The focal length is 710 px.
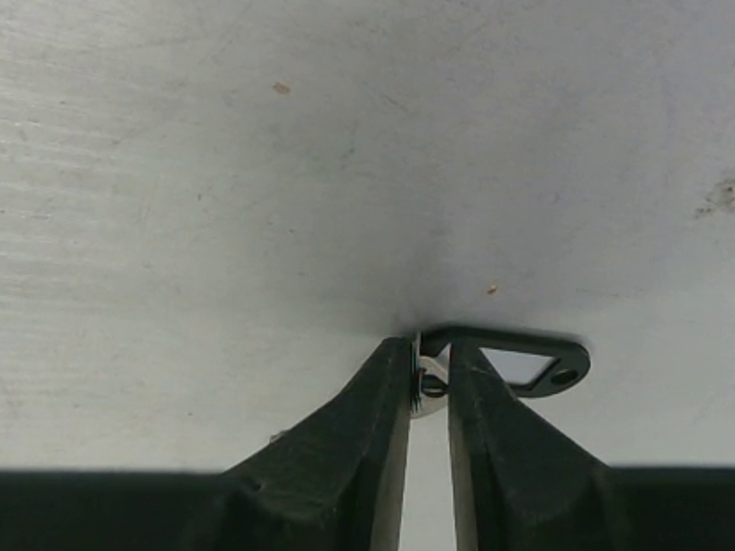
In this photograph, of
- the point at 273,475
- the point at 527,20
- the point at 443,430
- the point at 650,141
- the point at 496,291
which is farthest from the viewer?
the point at 443,430

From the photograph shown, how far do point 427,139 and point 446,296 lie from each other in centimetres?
4.1

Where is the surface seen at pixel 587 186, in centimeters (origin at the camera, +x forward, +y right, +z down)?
(12.8, 4.1, -1.7)

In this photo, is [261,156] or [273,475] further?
[261,156]

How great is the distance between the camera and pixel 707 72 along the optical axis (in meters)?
0.112

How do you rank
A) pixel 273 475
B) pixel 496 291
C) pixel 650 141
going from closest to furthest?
pixel 273 475 → pixel 650 141 → pixel 496 291

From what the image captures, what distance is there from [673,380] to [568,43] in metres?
0.115

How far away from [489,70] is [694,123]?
0.042 metres

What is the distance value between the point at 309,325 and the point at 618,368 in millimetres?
83

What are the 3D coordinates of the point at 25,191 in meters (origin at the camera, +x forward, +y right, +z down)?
(0.113, -0.052, -0.013)

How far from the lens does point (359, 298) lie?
14.3 cm

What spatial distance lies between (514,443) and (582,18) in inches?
2.49

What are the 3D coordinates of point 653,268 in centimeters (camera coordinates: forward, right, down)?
(14.8, 6.3, -0.2)

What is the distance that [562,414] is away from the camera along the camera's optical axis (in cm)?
19.0

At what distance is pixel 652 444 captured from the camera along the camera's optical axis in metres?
0.214

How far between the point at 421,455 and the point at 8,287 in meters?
0.113

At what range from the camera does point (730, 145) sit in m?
0.124

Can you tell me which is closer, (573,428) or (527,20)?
(527,20)

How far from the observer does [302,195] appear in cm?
12.1

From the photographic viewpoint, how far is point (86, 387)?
152mm

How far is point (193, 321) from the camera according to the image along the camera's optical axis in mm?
141

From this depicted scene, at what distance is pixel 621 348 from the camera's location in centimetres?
16.9

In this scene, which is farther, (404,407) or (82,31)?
(404,407)
